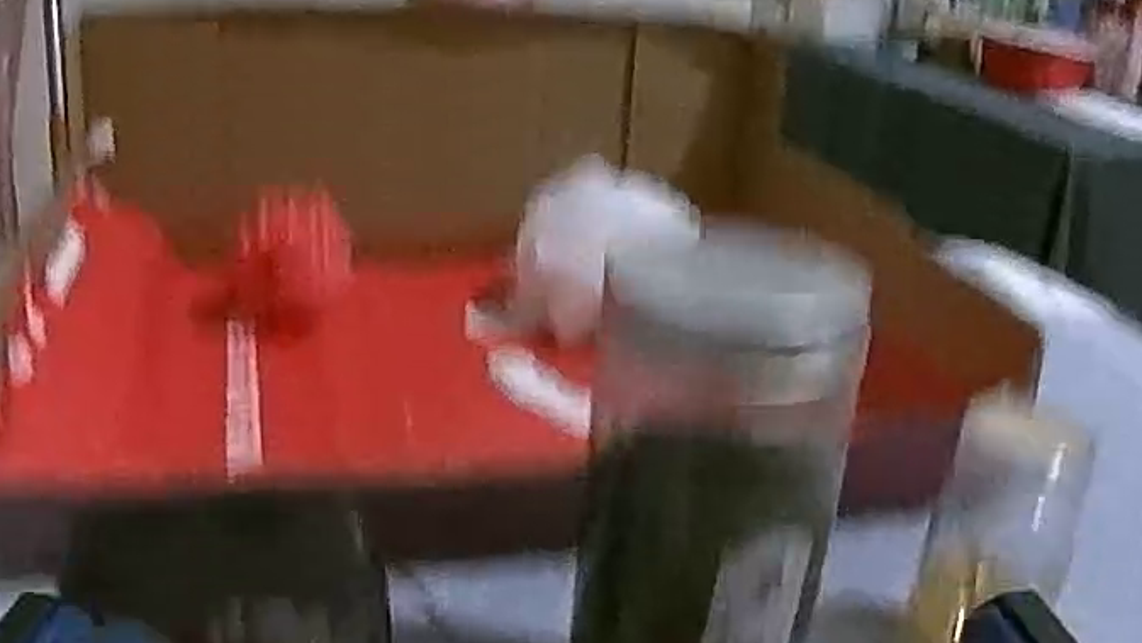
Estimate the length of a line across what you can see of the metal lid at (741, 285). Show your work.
Physical size ≈ 5.3 cm
Edges: (612, 258), (867, 313)
Apparent size = sqrt((867 - 612)^2 + (313 - 258)^2) = 261 px
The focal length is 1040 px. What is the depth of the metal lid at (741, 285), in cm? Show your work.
Depth = focal length * physical size / apparent size = 1040 * 5.3 / 261 = 21.1 cm
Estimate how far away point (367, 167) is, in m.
0.517
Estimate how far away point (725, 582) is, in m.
0.204
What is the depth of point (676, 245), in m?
0.224
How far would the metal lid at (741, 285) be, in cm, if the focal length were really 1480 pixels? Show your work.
Depth = focal length * physical size / apparent size = 1480 * 5.3 / 261 = 30.1 cm
